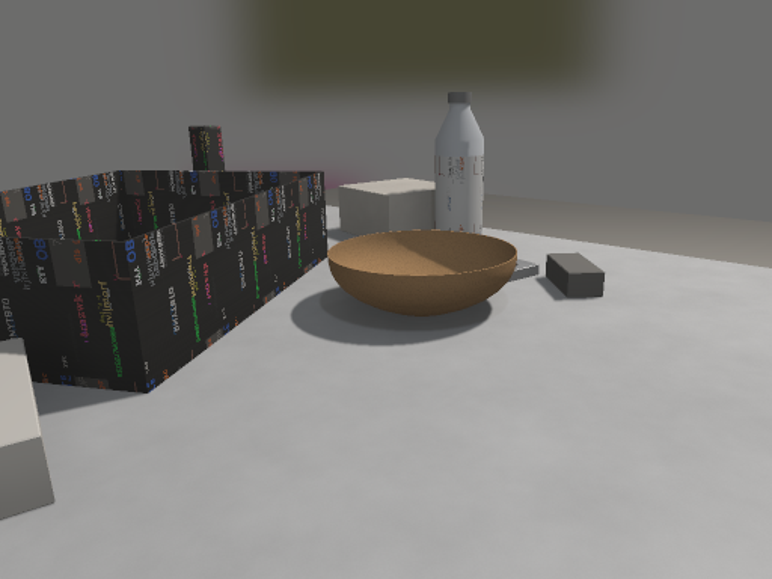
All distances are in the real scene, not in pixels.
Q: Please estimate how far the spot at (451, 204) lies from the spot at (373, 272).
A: 210 millimeters
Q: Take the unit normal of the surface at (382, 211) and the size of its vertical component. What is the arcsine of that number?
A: 0°
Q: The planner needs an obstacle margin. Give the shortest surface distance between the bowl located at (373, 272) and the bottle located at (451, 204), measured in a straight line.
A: 151 millimeters
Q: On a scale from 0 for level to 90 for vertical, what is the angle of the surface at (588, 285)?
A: 90°
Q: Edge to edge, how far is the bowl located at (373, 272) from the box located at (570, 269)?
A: 56 millimeters
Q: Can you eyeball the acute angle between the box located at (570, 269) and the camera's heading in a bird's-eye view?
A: 1°
